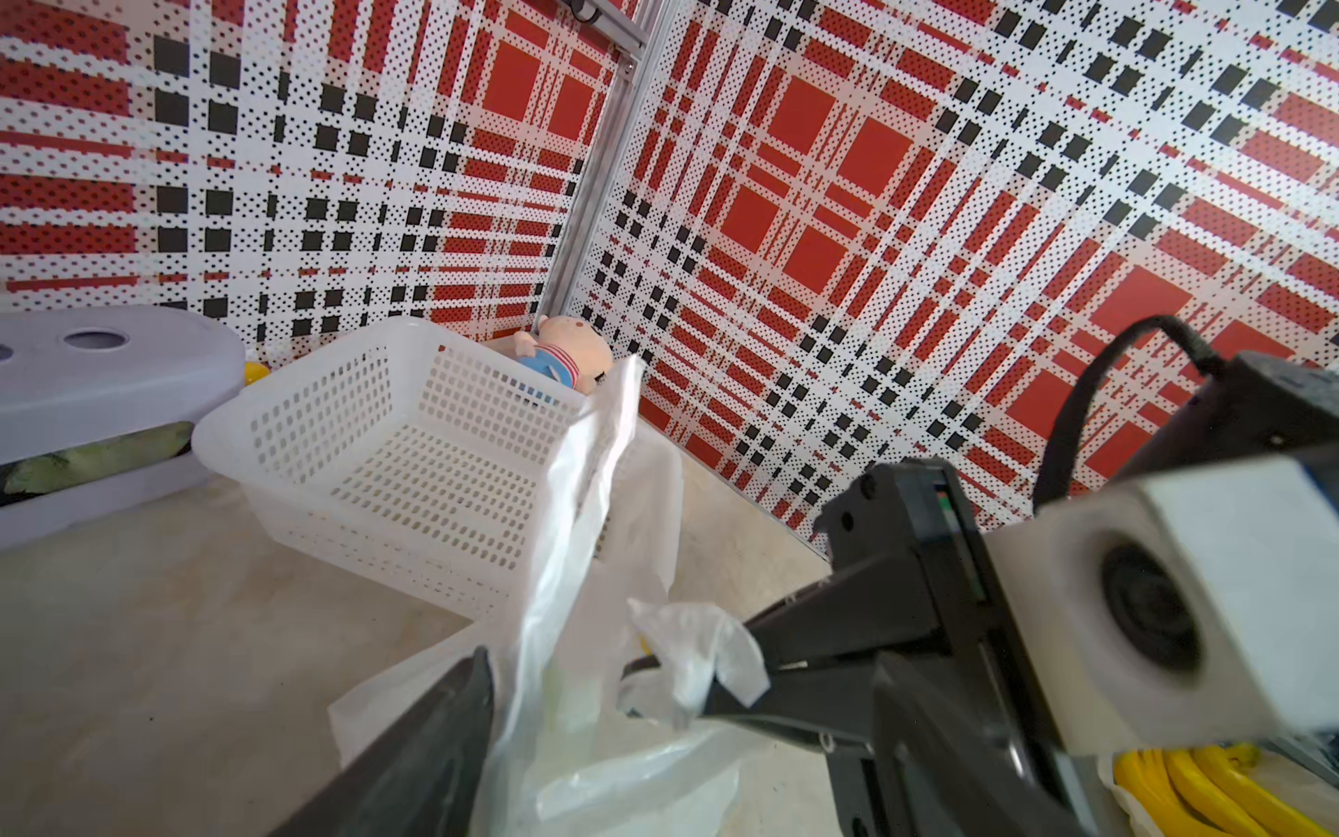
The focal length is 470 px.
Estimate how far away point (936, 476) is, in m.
0.14
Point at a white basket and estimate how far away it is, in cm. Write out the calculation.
Pixel: (388, 446)
Edge pixels: (333, 564), (430, 322)
Size in the image = sqrt((430 - 333)**2 + (564 - 322)**2) = 261 px
Real size ~ 25.0 cm
Distance from the camera = focal length * real size / size in the image = 470 * 25.0 / 261 = 45.0 cm
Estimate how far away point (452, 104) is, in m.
0.52
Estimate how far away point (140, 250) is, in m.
0.38
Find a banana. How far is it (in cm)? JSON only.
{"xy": [1192, 782], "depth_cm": 59.8}
